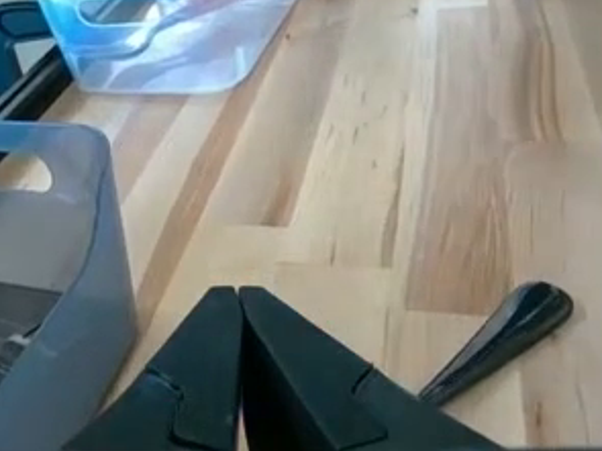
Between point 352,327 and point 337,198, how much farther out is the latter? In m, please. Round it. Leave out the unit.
0.06

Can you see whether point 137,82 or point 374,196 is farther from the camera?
point 137,82

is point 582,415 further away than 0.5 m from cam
no

